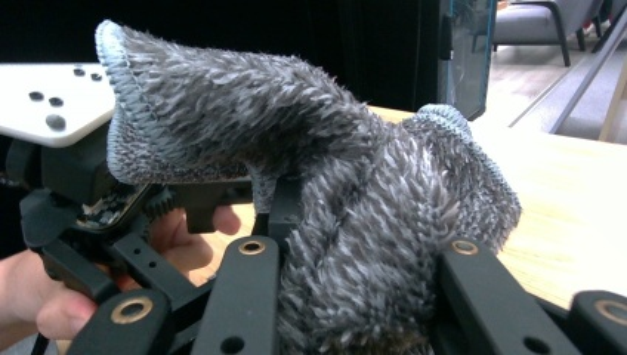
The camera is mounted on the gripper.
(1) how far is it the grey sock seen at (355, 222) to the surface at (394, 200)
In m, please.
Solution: 0.010 m
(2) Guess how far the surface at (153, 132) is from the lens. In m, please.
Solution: 0.073 m
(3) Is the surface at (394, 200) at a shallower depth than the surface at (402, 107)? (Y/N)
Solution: Y
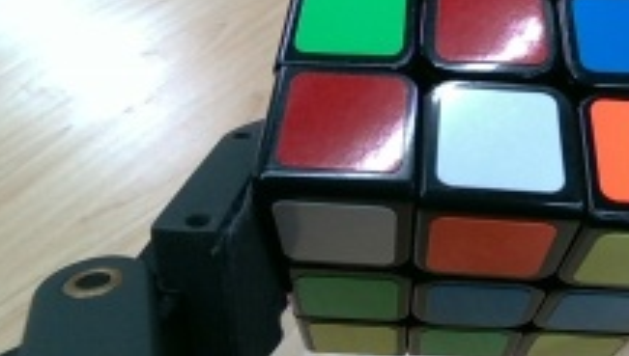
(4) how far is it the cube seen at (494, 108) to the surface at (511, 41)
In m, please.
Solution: 0.012 m
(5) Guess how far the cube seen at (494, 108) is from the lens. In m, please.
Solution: 0.080 m
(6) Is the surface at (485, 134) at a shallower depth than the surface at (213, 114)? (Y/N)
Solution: Y
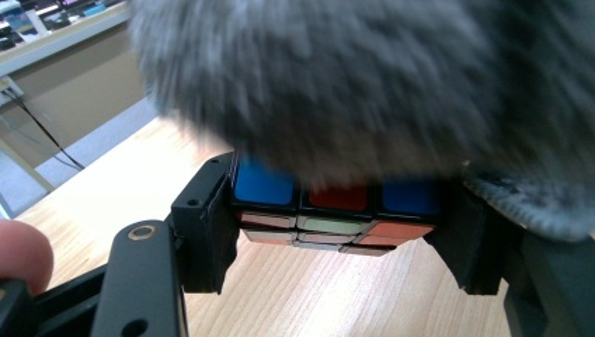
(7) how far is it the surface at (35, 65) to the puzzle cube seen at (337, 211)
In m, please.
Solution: 1.576 m
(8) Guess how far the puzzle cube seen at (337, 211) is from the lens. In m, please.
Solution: 0.083 m
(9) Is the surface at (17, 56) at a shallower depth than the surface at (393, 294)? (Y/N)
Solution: N
